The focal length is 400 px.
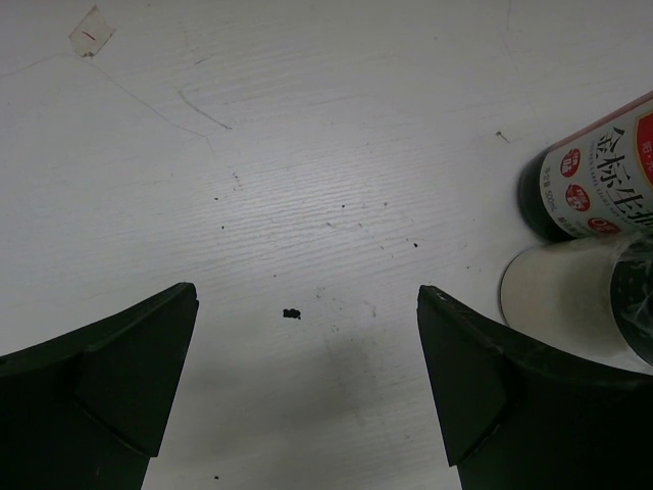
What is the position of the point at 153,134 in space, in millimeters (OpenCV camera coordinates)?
(-101, -70, 243)

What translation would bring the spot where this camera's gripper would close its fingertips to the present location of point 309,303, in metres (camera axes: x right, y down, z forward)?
(0.000, 0.016, 0.088)

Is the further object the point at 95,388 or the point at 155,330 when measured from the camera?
the point at 155,330

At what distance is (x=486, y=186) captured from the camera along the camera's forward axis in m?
0.252

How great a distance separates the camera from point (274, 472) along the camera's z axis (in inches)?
8.93

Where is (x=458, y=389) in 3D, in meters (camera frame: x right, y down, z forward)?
(0.038, 0.038, 0.107)

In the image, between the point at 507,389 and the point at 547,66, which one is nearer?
the point at 507,389

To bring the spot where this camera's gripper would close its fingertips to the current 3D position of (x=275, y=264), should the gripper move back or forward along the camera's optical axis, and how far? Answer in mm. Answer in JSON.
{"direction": "forward", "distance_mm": 90}

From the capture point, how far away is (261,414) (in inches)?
9.04

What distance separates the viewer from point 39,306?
22.8 cm

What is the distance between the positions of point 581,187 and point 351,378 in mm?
158

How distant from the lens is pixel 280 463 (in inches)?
8.95

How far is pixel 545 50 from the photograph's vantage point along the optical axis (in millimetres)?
265

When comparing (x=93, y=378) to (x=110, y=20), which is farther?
(x=110, y=20)

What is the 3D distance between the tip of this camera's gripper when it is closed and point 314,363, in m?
0.099

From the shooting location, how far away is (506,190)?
0.253 metres

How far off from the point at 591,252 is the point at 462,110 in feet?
0.402

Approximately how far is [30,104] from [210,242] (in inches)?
5.46

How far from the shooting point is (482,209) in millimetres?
251

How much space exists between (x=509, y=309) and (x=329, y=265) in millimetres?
109

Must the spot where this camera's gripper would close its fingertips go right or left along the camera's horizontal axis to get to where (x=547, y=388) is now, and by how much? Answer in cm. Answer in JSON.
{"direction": "right", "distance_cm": 4.3}

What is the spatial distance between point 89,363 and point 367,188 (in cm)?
19.3

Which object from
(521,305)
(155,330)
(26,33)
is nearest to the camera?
(155,330)

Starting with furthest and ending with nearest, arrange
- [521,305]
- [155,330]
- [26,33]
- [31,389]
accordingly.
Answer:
1. [26,33]
2. [521,305]
3. [155,330]
4. [31,389]

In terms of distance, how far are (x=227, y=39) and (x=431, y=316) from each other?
218 millimetres

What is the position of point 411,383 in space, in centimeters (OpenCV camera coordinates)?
(5.5, 8.0, 23.7)

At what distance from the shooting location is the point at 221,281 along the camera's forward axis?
0.774 feet
